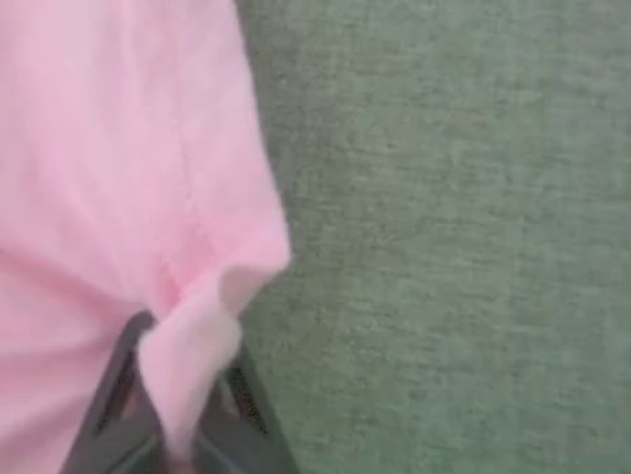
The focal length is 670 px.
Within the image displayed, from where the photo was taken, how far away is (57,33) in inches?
3.97

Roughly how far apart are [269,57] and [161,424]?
2.71 inches

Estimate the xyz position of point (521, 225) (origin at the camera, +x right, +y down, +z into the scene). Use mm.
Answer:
(32, -2, 117)

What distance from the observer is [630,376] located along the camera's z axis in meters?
0.115

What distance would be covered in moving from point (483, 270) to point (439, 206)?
12mm

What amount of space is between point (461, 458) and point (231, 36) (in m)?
0.073

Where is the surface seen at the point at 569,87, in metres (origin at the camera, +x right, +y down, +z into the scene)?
(0.042, -0.025, 0.123)

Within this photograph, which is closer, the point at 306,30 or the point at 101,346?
the point at 101,346

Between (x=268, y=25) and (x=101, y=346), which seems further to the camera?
(x=268, y=25)

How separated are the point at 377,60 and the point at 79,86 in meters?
0.052

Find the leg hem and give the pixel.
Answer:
[197,330]

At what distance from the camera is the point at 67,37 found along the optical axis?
10.0 cm

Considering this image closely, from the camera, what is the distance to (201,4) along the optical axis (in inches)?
4.01

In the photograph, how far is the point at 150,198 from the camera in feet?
0.300

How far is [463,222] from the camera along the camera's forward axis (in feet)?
0.381

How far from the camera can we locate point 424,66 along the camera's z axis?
0.398ft

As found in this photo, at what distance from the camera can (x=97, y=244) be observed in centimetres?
9.4

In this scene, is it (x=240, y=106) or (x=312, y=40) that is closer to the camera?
(x=240, y=106)
